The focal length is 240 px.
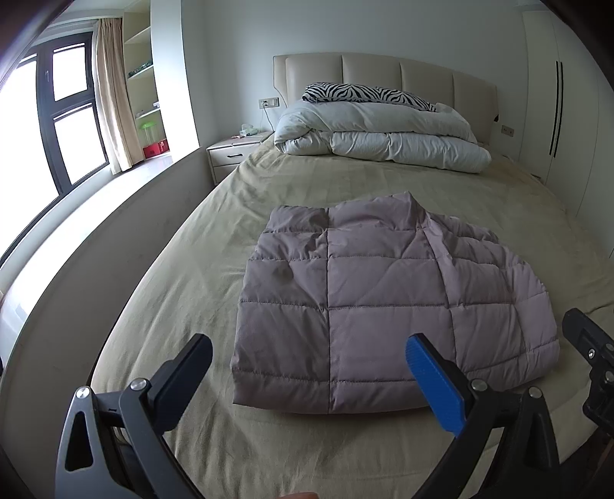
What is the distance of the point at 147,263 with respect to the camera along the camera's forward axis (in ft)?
3.730

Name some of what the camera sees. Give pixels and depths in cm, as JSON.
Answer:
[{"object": "bed", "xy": [192, 269], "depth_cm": 42.3}]

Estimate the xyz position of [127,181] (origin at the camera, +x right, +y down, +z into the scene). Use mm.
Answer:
(-1231, -578, 1197)

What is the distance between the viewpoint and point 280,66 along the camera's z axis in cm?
129.9

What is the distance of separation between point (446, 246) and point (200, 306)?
1.258 ft

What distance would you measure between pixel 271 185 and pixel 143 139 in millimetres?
1796

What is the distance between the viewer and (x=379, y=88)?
0.772 meters

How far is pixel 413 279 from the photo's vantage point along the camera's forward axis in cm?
25.5

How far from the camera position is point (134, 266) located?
40.25 inches

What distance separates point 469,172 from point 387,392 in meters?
1.032

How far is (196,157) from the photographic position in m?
1.497

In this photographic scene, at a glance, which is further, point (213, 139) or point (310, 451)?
point (213, 139)

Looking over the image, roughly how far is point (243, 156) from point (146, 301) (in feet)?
4.983

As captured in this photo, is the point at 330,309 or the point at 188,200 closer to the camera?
the point at 330,309

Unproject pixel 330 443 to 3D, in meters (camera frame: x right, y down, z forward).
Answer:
(0.026, 0.196, 0.204)

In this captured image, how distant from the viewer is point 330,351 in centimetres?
23.5

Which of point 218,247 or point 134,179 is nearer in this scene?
point 218,247

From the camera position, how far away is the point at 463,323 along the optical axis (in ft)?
0.700
